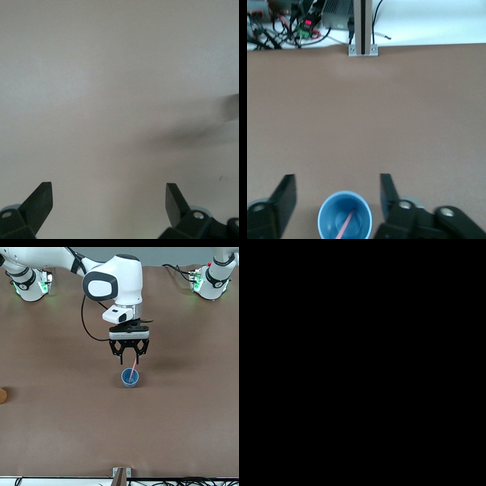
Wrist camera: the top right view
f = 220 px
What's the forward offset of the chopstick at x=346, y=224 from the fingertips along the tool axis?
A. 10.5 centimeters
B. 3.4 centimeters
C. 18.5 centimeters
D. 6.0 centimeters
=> C
